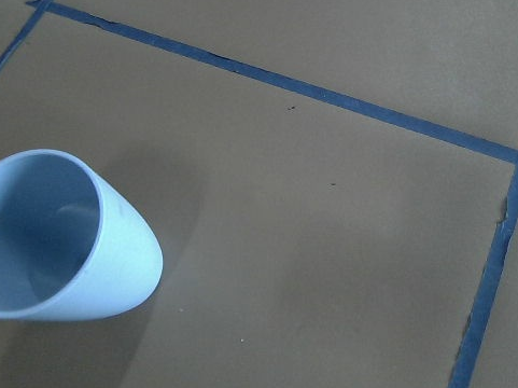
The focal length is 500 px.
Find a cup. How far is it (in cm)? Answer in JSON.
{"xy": [56, 248], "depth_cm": 30.2}
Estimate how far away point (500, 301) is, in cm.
28.7
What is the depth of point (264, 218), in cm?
32.4
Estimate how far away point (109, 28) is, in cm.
40.3
